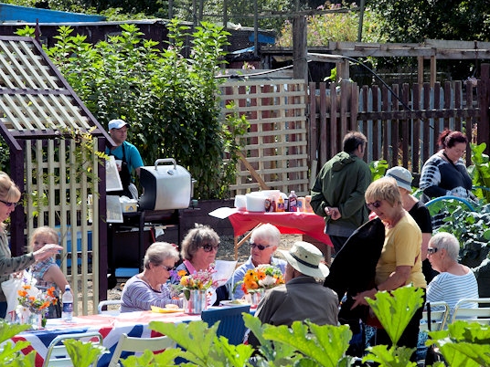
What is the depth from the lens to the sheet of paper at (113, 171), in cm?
1689.1
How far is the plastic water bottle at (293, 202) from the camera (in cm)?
1782.8
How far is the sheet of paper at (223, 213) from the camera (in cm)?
1789.1
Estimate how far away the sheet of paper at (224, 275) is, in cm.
1214.1
